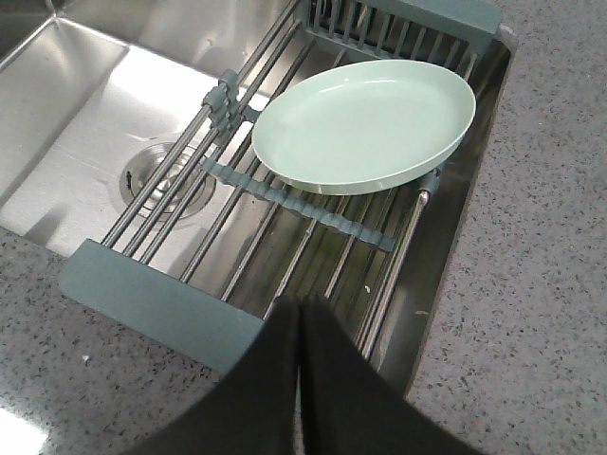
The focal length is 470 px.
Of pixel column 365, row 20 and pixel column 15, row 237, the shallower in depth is pixel column 15, row 237.
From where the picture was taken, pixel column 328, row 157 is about 391 millimetres away.
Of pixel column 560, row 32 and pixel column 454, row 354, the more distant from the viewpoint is pixel column 560, row 32.
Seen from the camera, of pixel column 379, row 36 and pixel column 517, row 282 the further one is pixel column 379, row 36.
